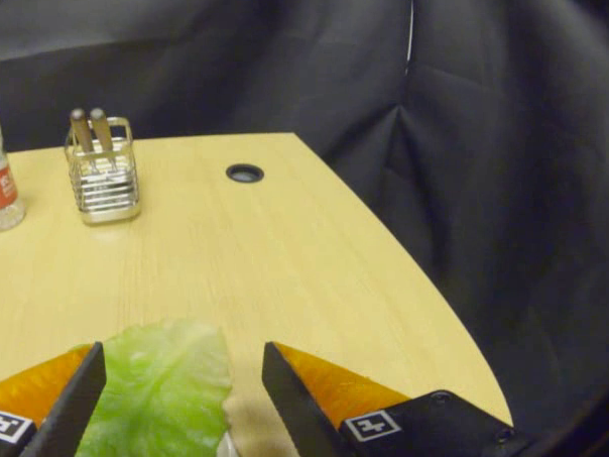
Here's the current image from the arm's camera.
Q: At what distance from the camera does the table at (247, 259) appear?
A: ~348 millimeters.
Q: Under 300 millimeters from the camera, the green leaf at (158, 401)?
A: Yep.
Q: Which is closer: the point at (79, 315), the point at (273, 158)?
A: The point at (79, 315).
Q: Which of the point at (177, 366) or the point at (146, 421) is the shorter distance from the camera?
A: The point at (146, 421).
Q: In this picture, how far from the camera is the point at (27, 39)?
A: ~353 millimeters.
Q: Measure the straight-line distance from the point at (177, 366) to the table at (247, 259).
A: ~160 millimeters.
